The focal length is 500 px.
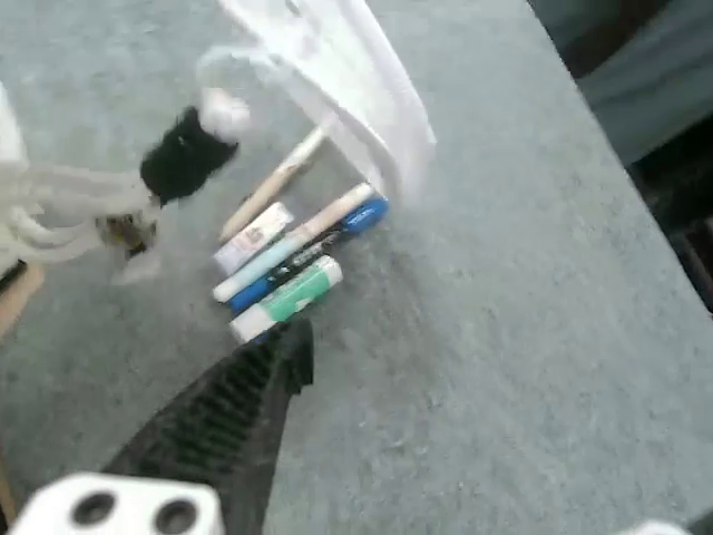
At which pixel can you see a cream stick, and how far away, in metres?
(273, 184), 0.336 metres

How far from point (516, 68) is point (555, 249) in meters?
0.178

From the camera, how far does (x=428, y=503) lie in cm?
30.8

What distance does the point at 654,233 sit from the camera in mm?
469

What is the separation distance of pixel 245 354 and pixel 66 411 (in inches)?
7.73

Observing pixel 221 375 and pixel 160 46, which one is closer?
pixel 221 375

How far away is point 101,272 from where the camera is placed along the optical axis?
0.939 feet

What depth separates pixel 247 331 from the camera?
294 millimetres

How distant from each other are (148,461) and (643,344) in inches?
17.00

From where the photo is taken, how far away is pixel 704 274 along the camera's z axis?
4.474ft

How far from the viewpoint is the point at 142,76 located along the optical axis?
32.7 centimetres

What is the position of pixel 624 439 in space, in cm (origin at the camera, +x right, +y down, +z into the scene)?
(20.4, 13.2, 37.8)

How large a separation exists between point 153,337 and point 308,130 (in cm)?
17.6

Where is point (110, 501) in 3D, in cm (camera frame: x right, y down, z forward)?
(-3.5, 3.5, 7.4)

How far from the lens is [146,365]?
27.9cm

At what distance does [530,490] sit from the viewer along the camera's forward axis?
0.336 metres

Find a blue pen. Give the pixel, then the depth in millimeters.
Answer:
[362, 214], 346 millimeters

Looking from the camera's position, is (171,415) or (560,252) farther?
(560,252)

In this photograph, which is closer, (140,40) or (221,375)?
(221,375)

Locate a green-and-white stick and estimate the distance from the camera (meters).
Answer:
(287,299), 0.305 meters
